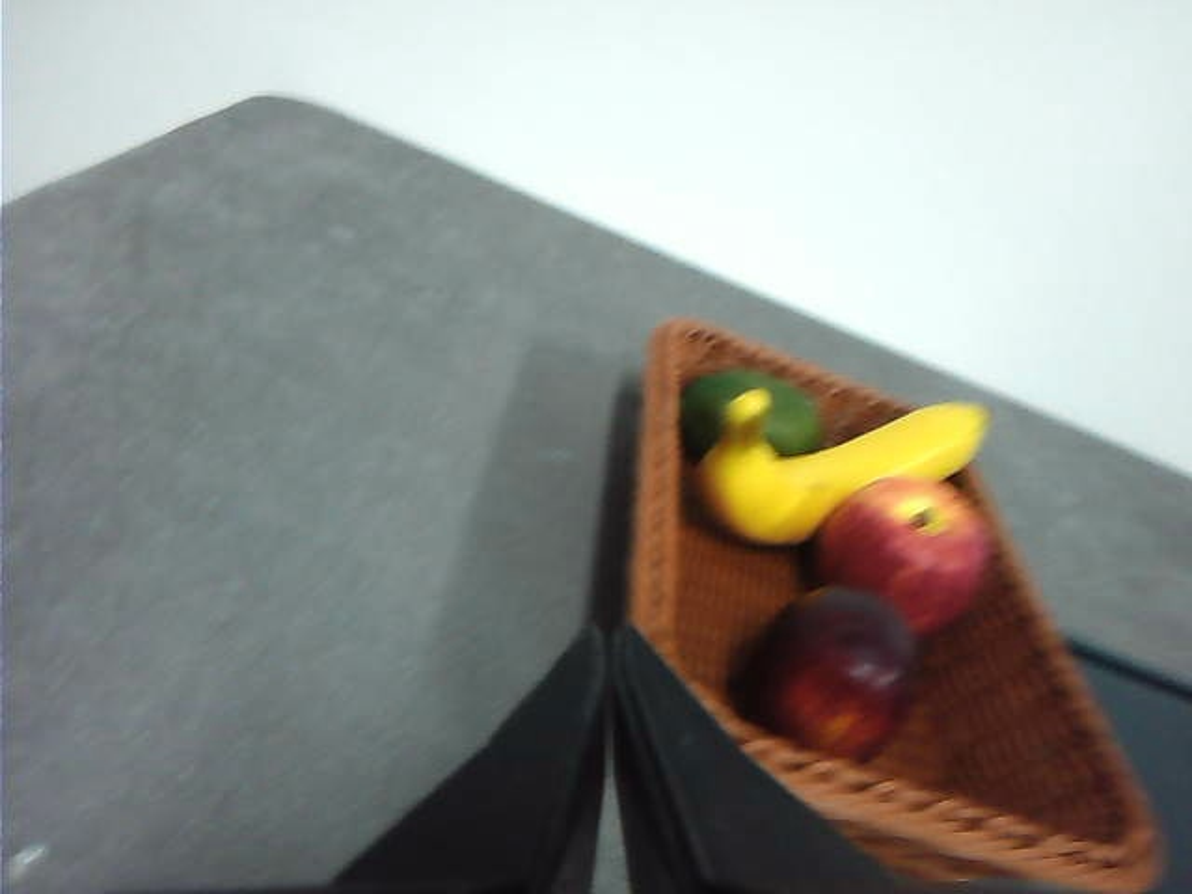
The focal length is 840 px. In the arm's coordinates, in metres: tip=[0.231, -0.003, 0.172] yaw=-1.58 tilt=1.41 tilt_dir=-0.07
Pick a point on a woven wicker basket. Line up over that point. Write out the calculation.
Woven wicker basket: at (941, 807)
Spot straight below the gripper: below the image
Error right in the image ≈ 0.141 m
Error up in the image ≈ 0.076 m
Image right, in the arm's axes = (cos(yaw), sin(yaw)) = (cos(-1.58), sin(-1.58)) = (-0.009, -1.000)
Image up, in the arm's axes = (-sin(yaw), cos(yaw)) = (1.000, -0.009)
Move = error right * image right + error up * image up = 0.141 * (-0.009, -1.000) + 0.076 * (1.000, -0.009) = (0.075, -0.142) m
New position = tip + move = (0.231, -0.003) + (0.075, -0.142) = (0.306, -0.145) m
Length of the move = sqrt(0.075^2 + (-0.142)^2) = 0.161 m
Lined up already (within 0.02 m)? 0.161 >= 0.02, so no
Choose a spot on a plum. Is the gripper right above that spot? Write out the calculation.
Plum: at (831, 667)
Spot straight below the gripper: below the image
Error right in the image ≈ 0.117 m
Error up in the image ≈ 0.125 m
Image right, in the arm's axes = (cos(yaw), sin(yaw)) = (cos(-1.58), sin(-1.58)) = (-0.009, -1.000)
Image up, in the arm's axes = (-sin(yaw), cos(yaw)) = (1.000, -0.009)
Move = error right * image right + error up * image up = 0.117 * (-0.009, -1.000) + 0.125 * (1.000, -0.009) = (0.124, -0.118) m
New position = tip + move = (0.231, -0.003) + (0.124, -0.118) = (0.355, -0.121) m
Length of the move = sqrt(0.124^2 + (-0.118)^2) = 0.171 m
Lined up (within 0.02 m)? 0.171 >= 0.02, so no
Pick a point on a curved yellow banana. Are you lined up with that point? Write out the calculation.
Curved yellow banana: at (827, 479)
Spot straight below the gripper: below the image
Error right in the image ≈ 0.144 m
Error up in the image ≈ 0.253 m
Image right, in the arm's axes = (cos(yaw), sin(yaw)) = (cos(-1.58), sin(-1.58)) = (-0.009, -1.000)
Image up, in the arm's axes = (-sin(yaw), cos(yaw)) = (1.000, -0.009)
Move = error right * image right + error up * image up = 0.144 * (-0.009, -1.000) + 0.253 * (1.000, -0.009) = (0.252, -0.146) m
New position = tip + move = (0.231, -0.003) + (0.252, -0.146) = (0.483, -0.149) m
Length of the move = sqrt(0.252^2 + (-0.146)^2) = 0.291 m
Lined up (within 0.02 m)? 0.291 >= 0.02, so no
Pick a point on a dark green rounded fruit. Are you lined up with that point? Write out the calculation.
Dark green rounded fruit: at (790, 418)
Spot straight below the gripper: below the image
Error right in the image ≈ 0.129 m
Error up in the image ≈ 0.295 m
Image right, in the arm's axes = (cos(yaw), sin(yaw)) = (cos(-1.58), sin(-1.58)) = (-0.009, -1.000)
Image up, in the arm's axes = (-sin(yaw), cos(yaw)) = (1.000, -0.009)
Move = error right * image right + error up * image up = 0.129 * (-0.009, -1.000) + 0.295 * (1.000, -0.009) = (0.294, -0.132) m
New position = tip + move = (0.231, -0.003) + (0.294, -0.132) = (0.525, -0.135) m
Length of the move = sqrt(0.294^2 + (-0.132)^2) = 0.322 m
Lined up (within 0.02 m)? 0.322 >= 0.02, so no
